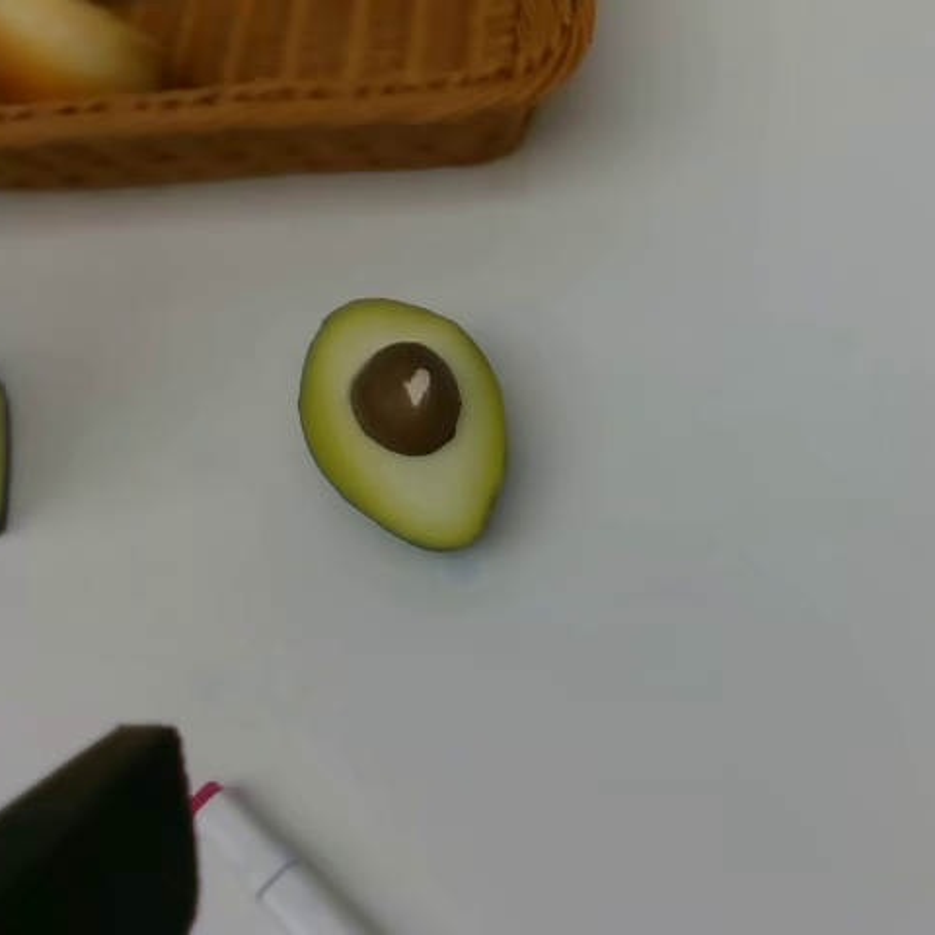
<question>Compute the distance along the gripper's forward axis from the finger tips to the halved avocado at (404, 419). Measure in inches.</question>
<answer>9.9 in</answer>
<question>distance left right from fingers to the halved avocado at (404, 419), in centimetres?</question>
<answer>6.4 cm left</answer>
